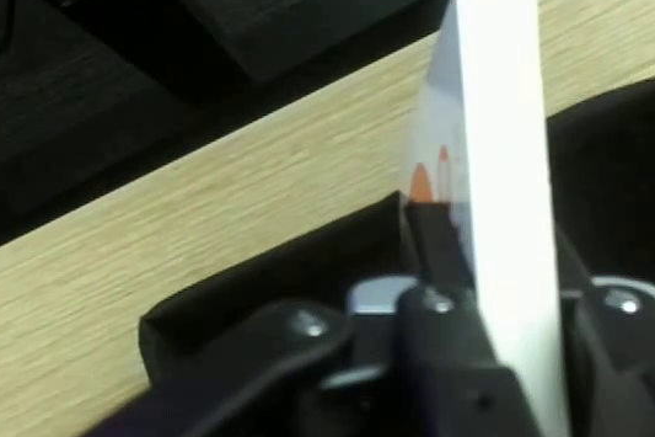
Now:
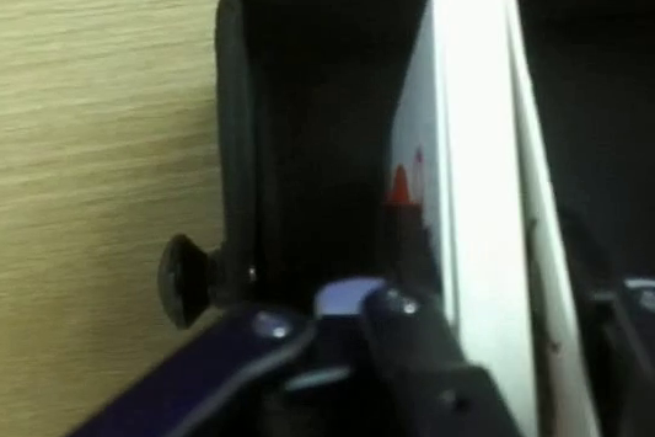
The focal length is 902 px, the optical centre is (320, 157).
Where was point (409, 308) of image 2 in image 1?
on the gripper
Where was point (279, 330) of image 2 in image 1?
on the gripper
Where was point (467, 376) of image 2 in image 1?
on the gripper
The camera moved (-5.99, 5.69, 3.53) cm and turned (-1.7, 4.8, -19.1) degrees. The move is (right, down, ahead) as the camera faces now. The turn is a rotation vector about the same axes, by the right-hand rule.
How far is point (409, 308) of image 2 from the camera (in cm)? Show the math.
Same point in image 1: it moves with the camera, so can't triangulate
Estimated depth ~ 12.5 cm
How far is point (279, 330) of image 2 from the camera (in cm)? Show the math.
Same point in image 1: it moves with the camera, so can't triangulate
Estimated depth ~ 11.8 cm
